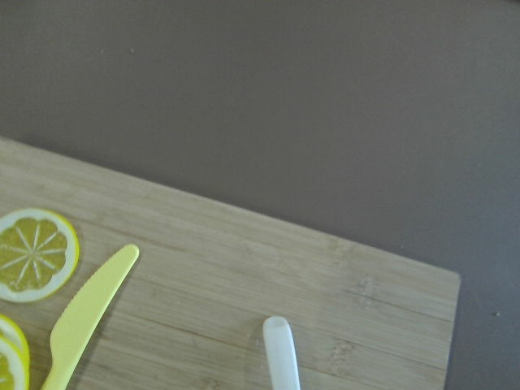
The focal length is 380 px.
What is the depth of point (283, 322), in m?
0.233
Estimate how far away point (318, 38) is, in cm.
30.5
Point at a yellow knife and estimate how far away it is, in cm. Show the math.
Location: (76, 324)
Endpoints: (68, 306), (98, 322)
Size in pixels = sqrt((98 - 68)^2 + (322 - 306)^2) = 34 px
Real size: about 2.1 cm
Distance = focal length * real size / size in pixels = 380 * 2.1 / 34 = 23.5 cm
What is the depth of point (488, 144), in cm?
29.6
